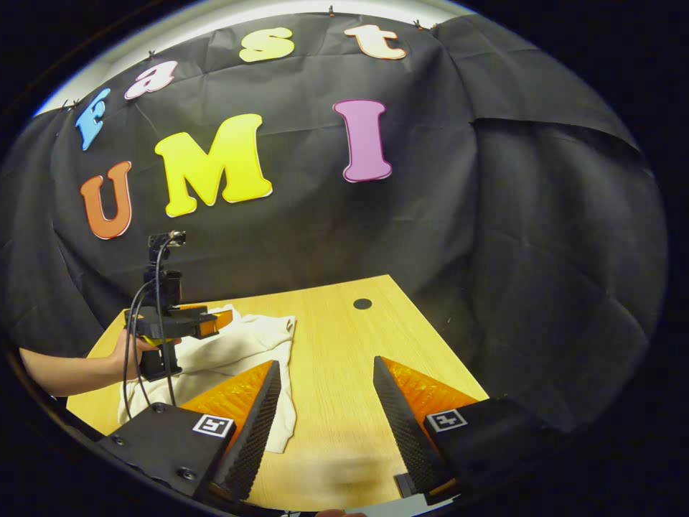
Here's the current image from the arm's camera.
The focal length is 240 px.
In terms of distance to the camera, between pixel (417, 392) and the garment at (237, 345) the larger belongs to the garment at (237, 345).
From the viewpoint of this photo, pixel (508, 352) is 0.571 metres away.
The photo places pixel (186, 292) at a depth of 0.683 metres.
